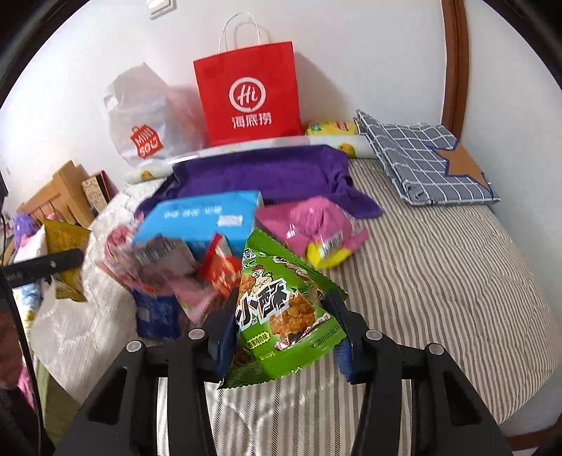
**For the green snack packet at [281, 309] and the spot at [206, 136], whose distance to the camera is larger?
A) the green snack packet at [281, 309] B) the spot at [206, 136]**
B

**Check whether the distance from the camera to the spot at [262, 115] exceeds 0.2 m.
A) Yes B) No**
A

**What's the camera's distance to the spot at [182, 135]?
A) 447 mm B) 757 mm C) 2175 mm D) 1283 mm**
A

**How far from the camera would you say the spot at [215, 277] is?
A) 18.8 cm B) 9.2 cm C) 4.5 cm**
A

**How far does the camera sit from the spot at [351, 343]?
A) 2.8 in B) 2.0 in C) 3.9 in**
A

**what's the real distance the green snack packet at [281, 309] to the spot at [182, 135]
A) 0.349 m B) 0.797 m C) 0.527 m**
C

